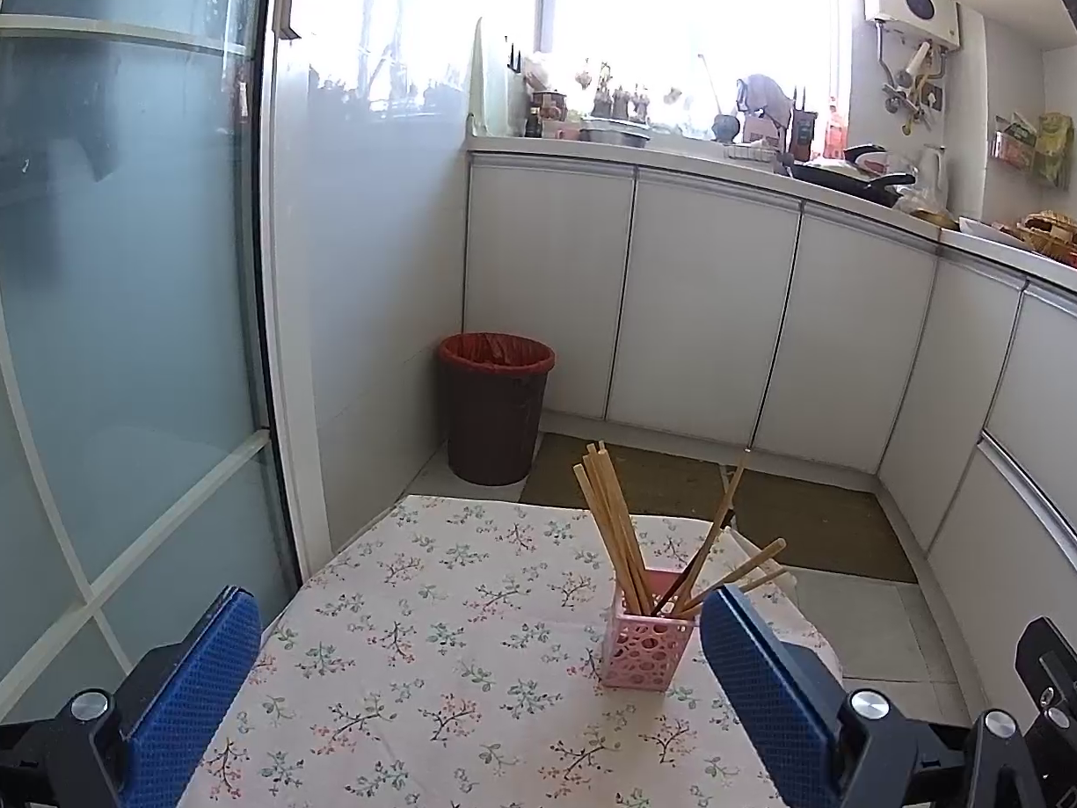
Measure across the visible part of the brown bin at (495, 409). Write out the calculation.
Actual size ≈ 37.8 cm
Opposite edges: (494, 332), (494, 486)
Size in the image = 486 - 332 = 154 px
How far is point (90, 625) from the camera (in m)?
0.29
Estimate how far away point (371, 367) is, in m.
0.96
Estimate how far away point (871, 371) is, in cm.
111.5
